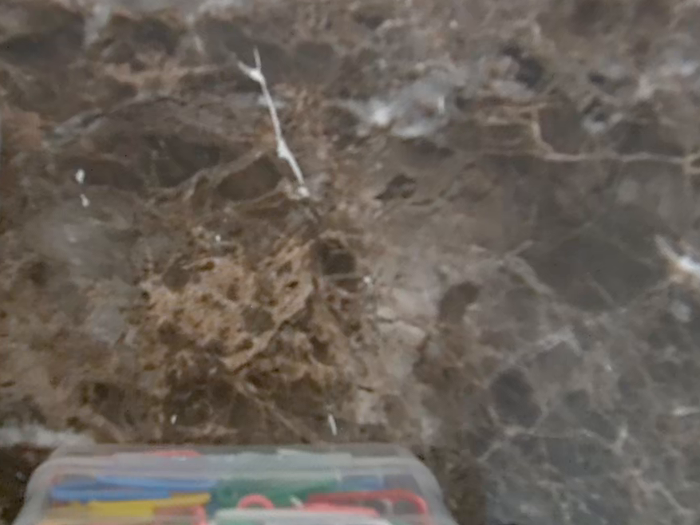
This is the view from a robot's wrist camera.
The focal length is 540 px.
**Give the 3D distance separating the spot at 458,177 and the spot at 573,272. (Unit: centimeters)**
2.7 cm.

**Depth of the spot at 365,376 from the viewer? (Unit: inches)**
4.1 in.

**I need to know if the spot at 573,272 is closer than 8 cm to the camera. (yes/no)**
No.

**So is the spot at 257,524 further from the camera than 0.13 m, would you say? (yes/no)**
No.

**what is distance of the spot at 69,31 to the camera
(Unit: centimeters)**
8.5 cm.

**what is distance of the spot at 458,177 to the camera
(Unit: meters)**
0.104 m.

